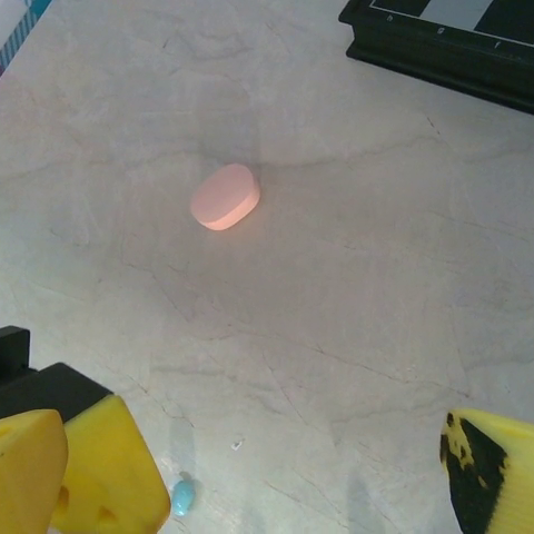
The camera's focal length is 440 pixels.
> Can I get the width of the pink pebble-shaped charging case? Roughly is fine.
~6 cm
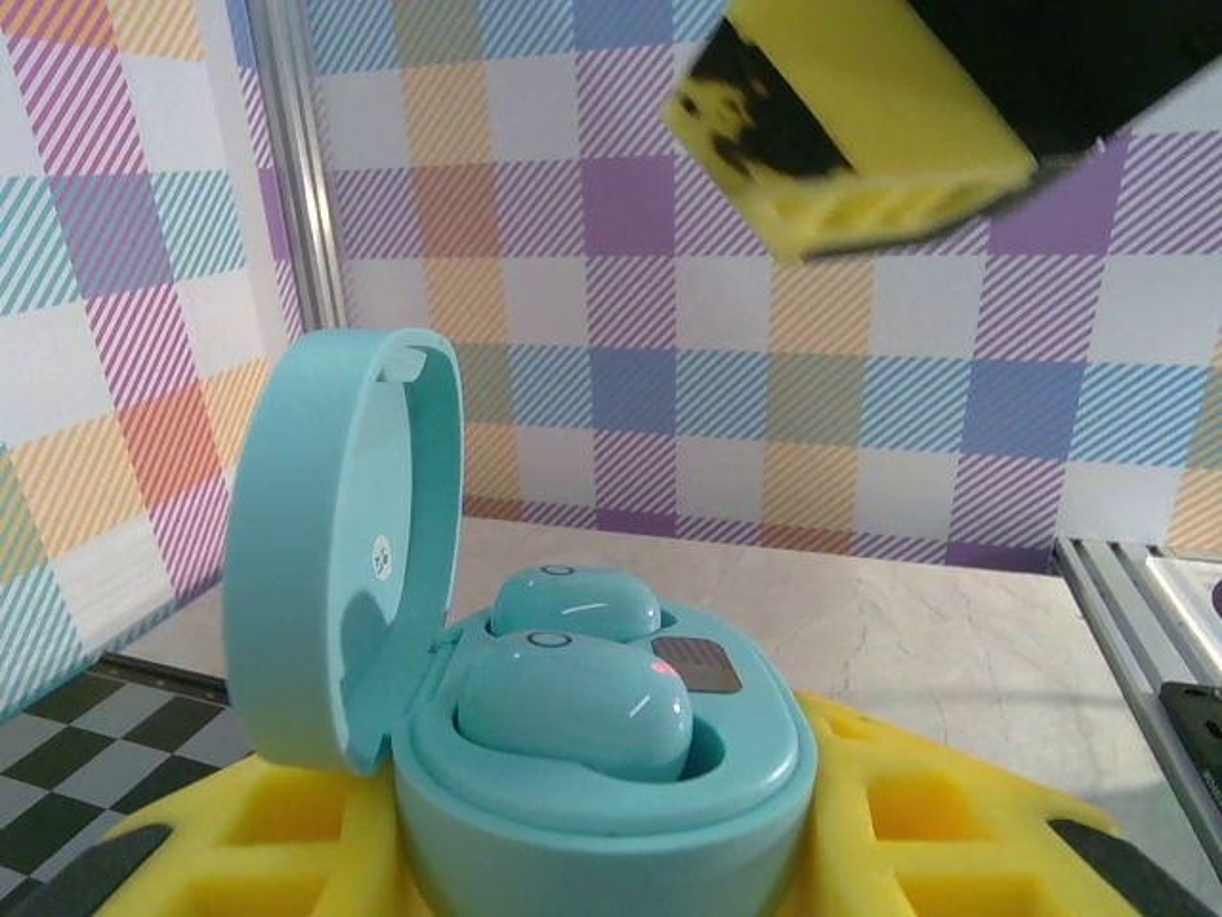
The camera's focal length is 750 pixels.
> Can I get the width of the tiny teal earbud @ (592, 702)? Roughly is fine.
~1 cm
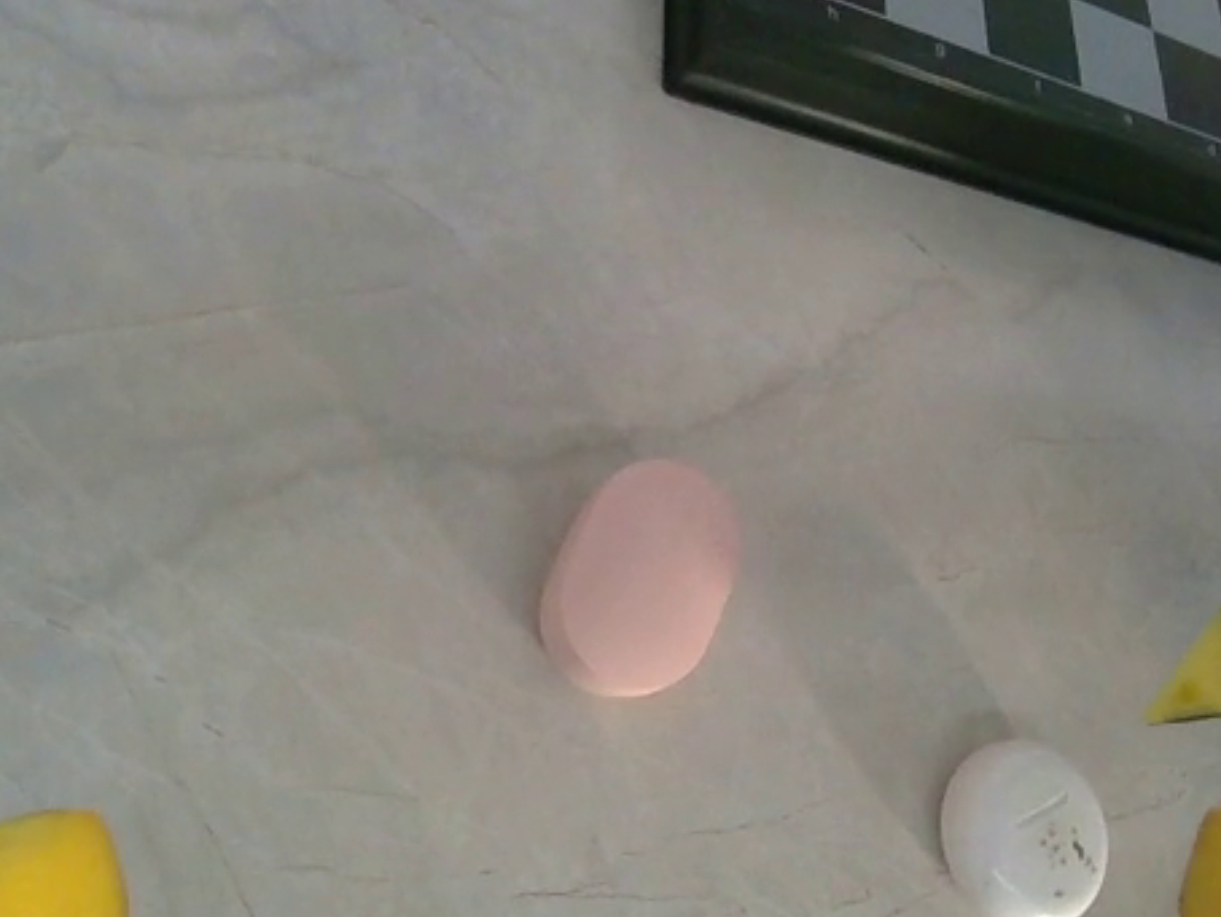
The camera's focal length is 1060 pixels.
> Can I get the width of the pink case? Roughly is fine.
~4 cm
